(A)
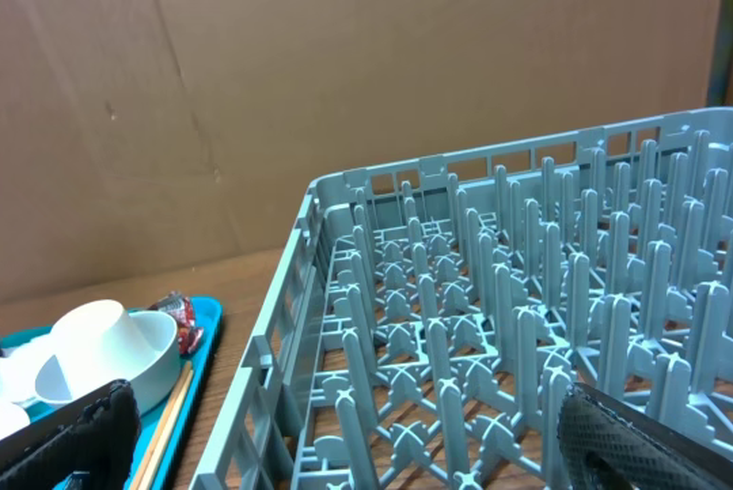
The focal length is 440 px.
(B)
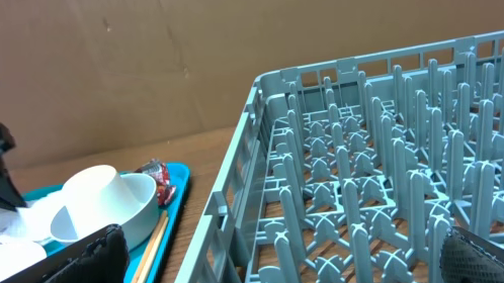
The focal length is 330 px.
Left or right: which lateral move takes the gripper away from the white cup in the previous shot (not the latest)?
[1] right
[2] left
1
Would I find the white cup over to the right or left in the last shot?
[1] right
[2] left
2
